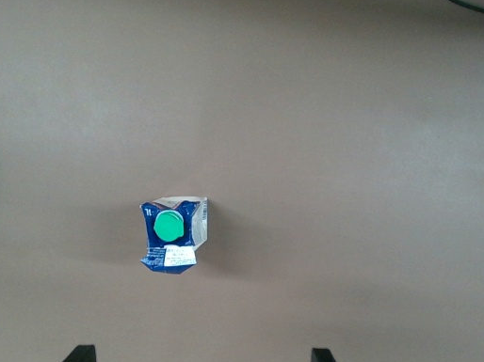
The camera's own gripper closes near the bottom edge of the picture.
(1) Need the left-right offset of the milk at (x=171, y=234) wrt the fingertips. A rough figure will do. Write numbers in words.
Solution: left: fifty-two millimetres
(2) How far must you still advance to be level with the milk at (x=171, y=234)? A rough figure will do. Write numbers in words.
Solution: two hundred forty millimetres
(3) Vertical offset of the milk at (x=171, y=234) w.r.t. gripper axis, tool frame. A rough figure will do. Write numbers in words.
Solution: up: twenty-one millimetres
